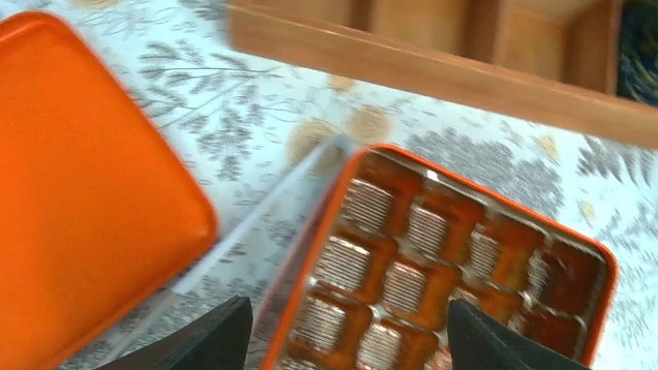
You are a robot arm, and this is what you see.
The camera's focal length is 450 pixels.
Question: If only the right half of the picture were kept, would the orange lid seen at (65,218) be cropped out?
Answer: yes

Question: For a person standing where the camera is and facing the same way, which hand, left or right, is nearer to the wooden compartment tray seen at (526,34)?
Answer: right

